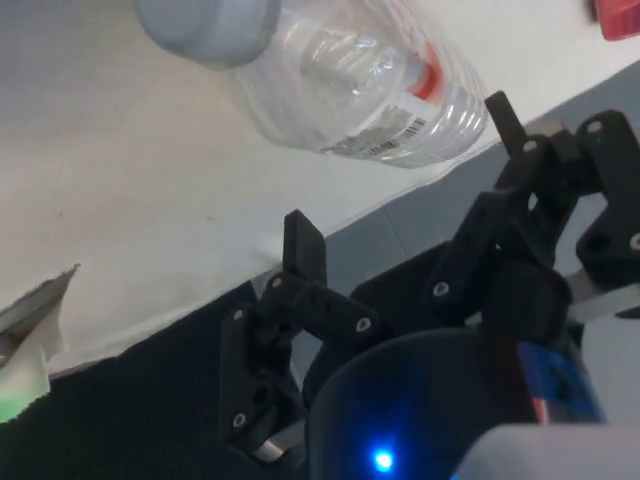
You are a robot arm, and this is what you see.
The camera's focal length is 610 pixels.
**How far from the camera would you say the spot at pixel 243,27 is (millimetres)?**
160 millimetres

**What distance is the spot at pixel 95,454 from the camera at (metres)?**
1.024 metres

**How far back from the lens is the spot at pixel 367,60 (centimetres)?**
19.7 centimetres

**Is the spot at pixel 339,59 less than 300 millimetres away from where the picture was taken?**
yes

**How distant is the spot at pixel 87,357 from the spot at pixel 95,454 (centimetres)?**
23.0 centimetres

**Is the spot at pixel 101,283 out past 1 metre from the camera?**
no

